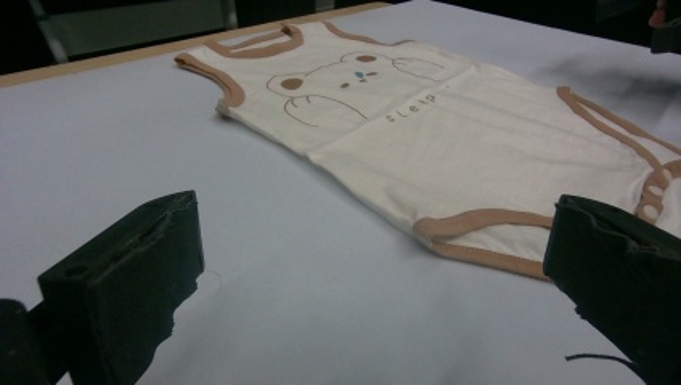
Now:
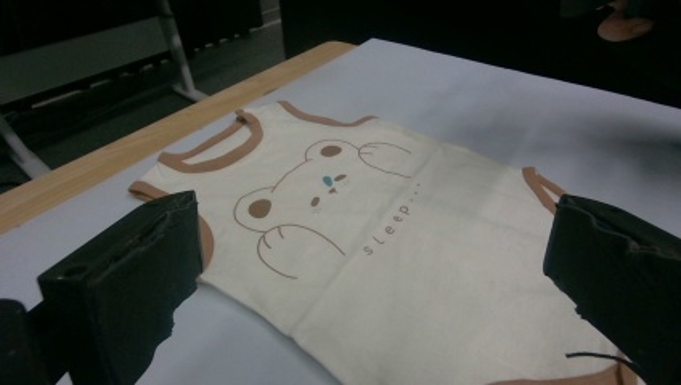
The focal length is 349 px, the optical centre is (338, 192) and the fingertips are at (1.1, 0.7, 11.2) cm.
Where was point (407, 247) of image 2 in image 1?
[429, 121]
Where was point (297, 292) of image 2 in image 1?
[316, 133]
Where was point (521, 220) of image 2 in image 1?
[549, 118]
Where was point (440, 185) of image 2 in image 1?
[470, 89]
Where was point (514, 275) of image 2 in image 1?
[535, 149]
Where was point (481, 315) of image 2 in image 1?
[495, 168]
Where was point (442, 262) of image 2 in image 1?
[462, 133]
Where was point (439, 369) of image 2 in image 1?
[447, 195]
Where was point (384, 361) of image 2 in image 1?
[393, 182]
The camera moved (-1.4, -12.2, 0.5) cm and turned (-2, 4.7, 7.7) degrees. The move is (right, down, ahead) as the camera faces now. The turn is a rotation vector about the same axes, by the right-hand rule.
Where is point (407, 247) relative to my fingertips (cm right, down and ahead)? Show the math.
In image 1: (429, 121)
Lens distortion: small
Corrected for the turn = (429, 121) rotated by (2, -4.7, -7.7) degrees = (389, 100)
Parallax in y = 100 - 247 = -147 px
Pixels from centre = 100 - 192 = -92 px
Depth = (focal length · move down - pixels from centre · move ahead) / parallax = (349 · (-12.2) - (-92) · 0.5) / (-147) = (-4257.8 - (-46)) / (-147) = -4211.8 / (-147) = 28.7 cm
Right of the camera = (x - centre x) · depth / focal length = (407 - 338) · 28.7 / 349 = 5.7 cm
Down from the camera = (y - centre y) · depth / focal length = (247 - 192) · 28.7 / 349 = 4.5 cm
Offset = (right, down, depth) - fingertips = (5.7, 4.5, 28.7) - (1.1, 0.7, 11.2) = (4.6, 3.8, 17.5) cm
Between the fingers? no
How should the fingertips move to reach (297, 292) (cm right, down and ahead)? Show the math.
In image 1: (316, 133)
Lens distortion: small
Corrected for the turn = (316, 133) rotated by (2, -4.7, -7.7) degrees = (278, 125)
Parallax in y = 125 - 292 = -167 px
Pixels from centre = 125 - 192 = -67 px
Depth = (focal length · move down - pixels from centre · move ahead) / parallax = (349 · (-12.2) - (-67) · 0.5) / (-167) = (-4257.8 - (-33.5)) / (-167) = -4224.3 / (-167) = 25.3 cm
Right of the camera = (x - centre x) · depth / focal length = (297 - 338) · 25.3 / 349 = -3.0 cm
Down from the camera = (y - centre y) · depth / focal length = (292 - 192) · 25.3 / 349 = 7.2 cm
Offset = (right, down, depth) - fingertips = (-3.0, 7.2, 25.3) - (1.1, 0.7, 11.2) = (-4.1, 6.5, 14.1) cm
Between the fingers? no
